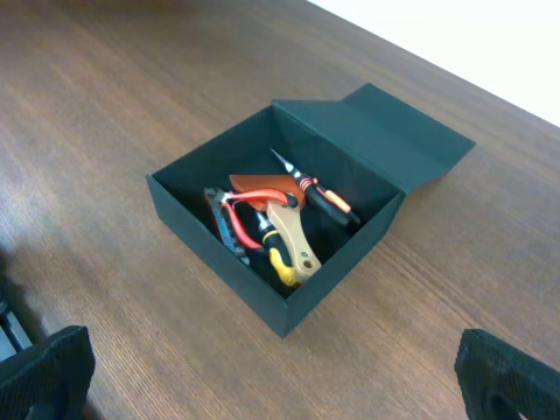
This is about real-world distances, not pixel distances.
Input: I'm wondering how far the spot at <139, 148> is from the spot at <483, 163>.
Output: 49.0 centimeters
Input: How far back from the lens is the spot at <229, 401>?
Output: 33.7 centimeters
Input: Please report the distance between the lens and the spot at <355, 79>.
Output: 65.5 centimeters
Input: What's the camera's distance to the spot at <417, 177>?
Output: 43.3 centimeters
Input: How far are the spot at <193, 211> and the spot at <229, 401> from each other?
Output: 21.4 centimeters
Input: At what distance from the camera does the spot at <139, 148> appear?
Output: 52.0 centimeters
